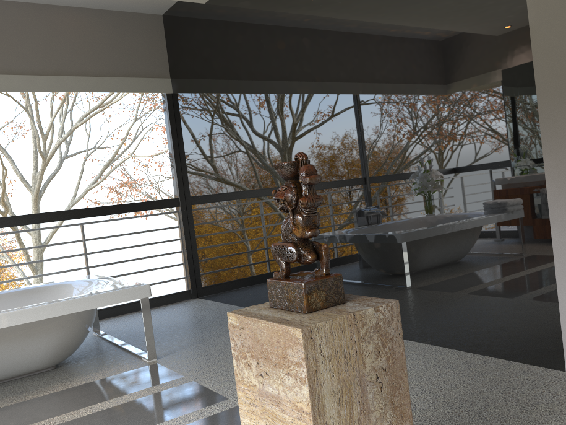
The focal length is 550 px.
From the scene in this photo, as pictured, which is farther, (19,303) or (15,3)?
(15,3)

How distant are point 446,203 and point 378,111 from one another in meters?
0.73

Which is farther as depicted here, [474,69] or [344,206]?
[344,206]

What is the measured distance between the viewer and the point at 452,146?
115 inches

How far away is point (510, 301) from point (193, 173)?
11.8ft

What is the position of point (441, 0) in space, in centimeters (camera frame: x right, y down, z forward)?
(83, -111, 287)

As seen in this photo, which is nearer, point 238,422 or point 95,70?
point 238,422

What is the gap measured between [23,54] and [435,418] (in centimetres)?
465

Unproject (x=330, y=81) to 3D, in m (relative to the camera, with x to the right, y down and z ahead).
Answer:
(0.32, -0.88, 3.68)

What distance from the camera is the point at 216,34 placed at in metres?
4.87

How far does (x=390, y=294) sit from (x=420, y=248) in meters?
0.41

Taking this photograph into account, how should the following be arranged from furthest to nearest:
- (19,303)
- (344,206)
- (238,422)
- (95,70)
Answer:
1. (95,70)
2. (19,303)
3. (344,206)
4. (238,422)

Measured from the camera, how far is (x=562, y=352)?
2545 mm

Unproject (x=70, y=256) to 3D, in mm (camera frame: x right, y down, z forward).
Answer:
(-3168, 649, 8214)

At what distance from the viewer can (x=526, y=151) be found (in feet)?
8.44

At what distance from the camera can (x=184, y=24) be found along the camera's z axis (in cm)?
537

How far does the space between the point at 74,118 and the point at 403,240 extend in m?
5.30

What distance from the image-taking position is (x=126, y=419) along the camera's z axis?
2642 mm

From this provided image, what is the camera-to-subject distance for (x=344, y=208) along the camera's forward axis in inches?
146

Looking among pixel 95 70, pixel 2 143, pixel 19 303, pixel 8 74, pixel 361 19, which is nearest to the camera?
pixel 361 19

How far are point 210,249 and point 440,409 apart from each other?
11.5 ft

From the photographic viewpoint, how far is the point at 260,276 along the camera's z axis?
186 inches

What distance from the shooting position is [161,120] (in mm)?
8027
